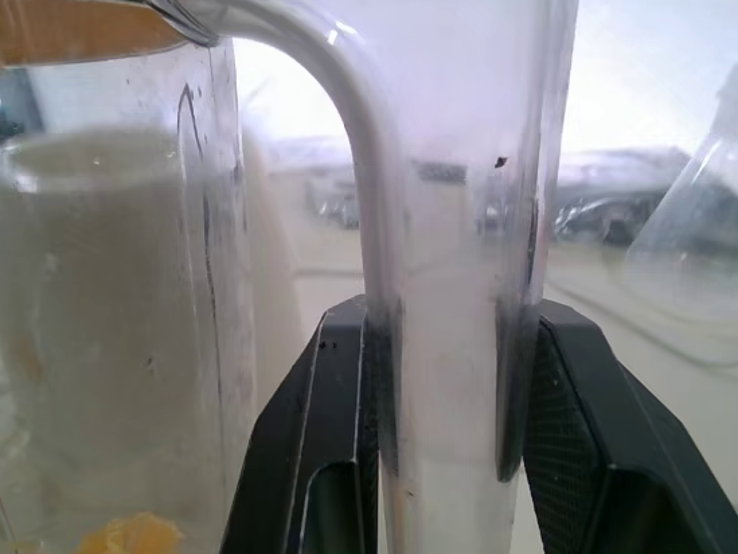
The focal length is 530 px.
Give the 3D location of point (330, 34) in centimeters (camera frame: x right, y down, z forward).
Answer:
(-0.5, -3.2, 7.0)

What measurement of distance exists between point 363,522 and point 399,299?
30 mm

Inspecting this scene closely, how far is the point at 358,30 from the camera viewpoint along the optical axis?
0.227 feet

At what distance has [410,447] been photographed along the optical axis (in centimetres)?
8.5

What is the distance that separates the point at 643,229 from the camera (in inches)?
16.17

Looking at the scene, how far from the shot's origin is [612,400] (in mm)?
64

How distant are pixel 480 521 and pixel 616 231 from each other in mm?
374

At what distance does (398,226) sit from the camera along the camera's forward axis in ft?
0.244

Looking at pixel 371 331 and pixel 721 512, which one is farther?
pixel 371 331

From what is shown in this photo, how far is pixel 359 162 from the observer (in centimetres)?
7.8

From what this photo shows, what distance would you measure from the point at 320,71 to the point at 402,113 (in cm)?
1.3

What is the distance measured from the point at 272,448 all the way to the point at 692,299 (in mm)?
374

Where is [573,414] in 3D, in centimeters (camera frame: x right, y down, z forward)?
(2.5, 1.7, 6.4)

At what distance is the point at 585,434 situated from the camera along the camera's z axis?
0.061 metres

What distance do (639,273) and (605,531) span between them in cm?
35.9

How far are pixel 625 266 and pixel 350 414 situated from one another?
37.2 cm

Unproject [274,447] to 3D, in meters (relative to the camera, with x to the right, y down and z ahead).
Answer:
(-0.011, 0.020, 0.061)

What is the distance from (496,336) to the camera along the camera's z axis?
7.6 centimetres

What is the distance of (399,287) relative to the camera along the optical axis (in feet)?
0.251
